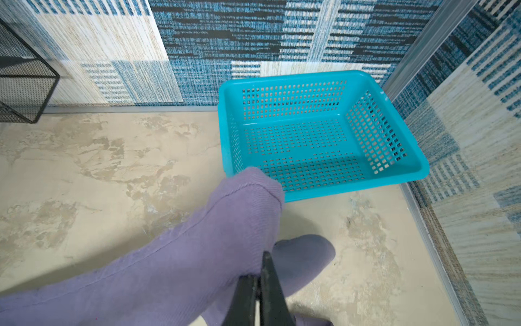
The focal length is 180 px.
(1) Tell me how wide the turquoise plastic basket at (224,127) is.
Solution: About 0.361 metres
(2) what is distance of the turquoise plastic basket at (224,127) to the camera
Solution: About 0.336 metres
